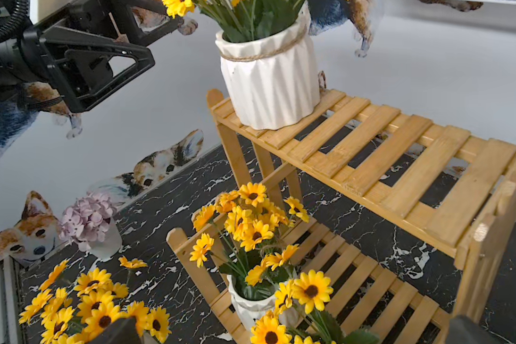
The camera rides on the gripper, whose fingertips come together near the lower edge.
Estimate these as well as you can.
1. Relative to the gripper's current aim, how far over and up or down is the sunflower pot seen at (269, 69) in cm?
left: 2.2 and up: 2.7
